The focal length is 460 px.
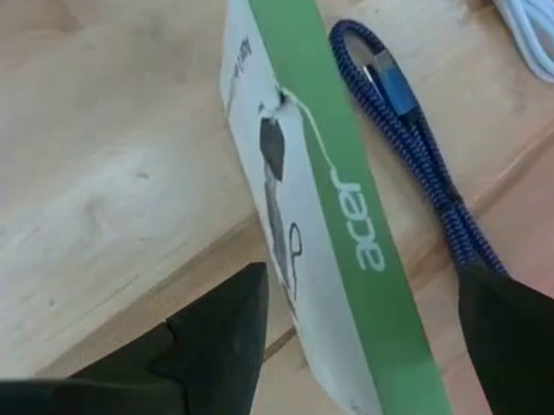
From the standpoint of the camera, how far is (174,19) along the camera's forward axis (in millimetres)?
176

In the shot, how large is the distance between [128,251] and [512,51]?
184 millimetres

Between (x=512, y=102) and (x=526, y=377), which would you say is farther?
(x=512, y=102)

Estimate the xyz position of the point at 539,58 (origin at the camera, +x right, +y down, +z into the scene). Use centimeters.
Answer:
(11.8, -6.7, 19.7)

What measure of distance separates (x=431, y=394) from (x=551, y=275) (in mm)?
138

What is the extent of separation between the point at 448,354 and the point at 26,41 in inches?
7.74

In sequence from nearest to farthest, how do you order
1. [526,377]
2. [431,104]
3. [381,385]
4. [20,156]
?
[526,377]
[381,385]
[20,156]
[431,104]

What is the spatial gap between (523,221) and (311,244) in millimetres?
136

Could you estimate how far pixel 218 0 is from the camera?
0.588ft

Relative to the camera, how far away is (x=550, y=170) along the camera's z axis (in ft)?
0.66

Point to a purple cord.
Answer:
(417,140)

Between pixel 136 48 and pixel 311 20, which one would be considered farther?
pixel 136 48

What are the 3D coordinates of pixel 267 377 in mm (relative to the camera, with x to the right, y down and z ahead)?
(-3, 63, 173)

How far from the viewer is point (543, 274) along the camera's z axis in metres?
0.20

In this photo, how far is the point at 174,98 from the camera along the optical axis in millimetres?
174

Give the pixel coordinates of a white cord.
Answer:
[523,13]

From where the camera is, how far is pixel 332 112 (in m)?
0.10

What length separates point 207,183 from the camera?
174mm

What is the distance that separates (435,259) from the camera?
0.19m
